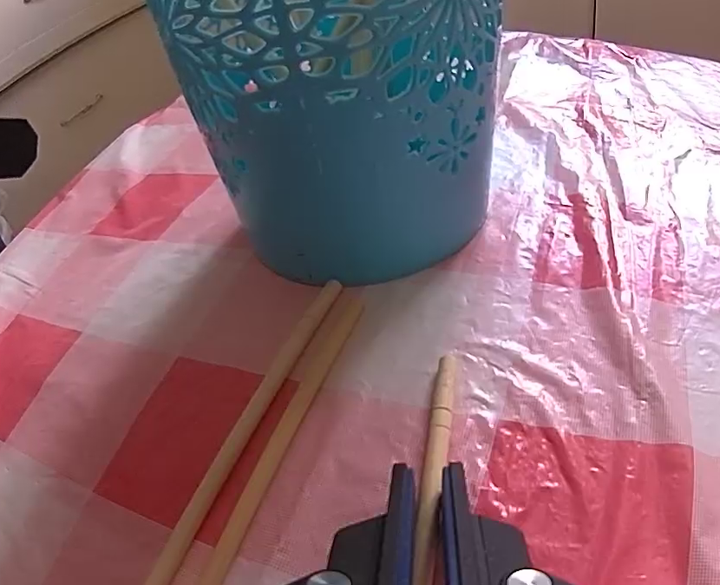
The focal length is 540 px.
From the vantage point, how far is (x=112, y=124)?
1.271 m

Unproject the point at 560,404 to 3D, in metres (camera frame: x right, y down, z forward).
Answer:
(0.055, 0.030, 0.137)

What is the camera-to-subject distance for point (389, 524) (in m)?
0.094

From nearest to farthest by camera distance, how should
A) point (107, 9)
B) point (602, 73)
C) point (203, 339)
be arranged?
point (203, 339) < point (602, 73) < point (107, 9)

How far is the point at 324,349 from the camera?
169 millimetres

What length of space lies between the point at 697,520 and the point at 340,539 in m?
0.087

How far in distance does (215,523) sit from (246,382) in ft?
0.159

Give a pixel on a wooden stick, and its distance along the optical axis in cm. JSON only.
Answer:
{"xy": [440, 414], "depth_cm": 14.1}

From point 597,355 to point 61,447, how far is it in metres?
0.178

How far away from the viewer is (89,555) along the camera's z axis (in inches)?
4.98

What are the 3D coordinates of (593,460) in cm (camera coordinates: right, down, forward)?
(6.0, 4.3, 12.3)

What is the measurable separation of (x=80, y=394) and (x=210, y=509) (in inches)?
3.09

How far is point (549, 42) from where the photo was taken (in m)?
0.347

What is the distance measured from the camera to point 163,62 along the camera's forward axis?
1.361m

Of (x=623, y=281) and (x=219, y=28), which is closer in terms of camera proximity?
(x=219, y=28)

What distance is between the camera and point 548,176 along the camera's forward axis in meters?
0.219

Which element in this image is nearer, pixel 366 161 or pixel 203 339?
pixel 366 161

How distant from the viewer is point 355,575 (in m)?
0.081
